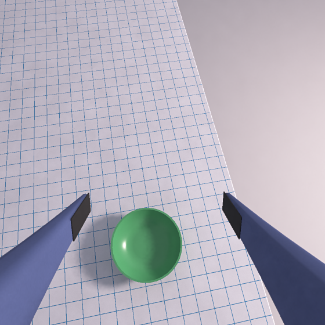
the bowl at [146, 245] depth (from camera): 43.9 cm
closer to camera (the spot at [309, 163] vs the spot at [20, 137]): the spot at [20, 137]
the spot at [150, 81] z distance from camera: 58.2 cm
depth at the spot at [44, 94]: 56.0 cm
distance from camera to the spot at [76, 255]: 43.3 cm
the spot at [292, 118] depth: 155.3 cm
camera range to the spot at [19, 146]: 50.9 cm
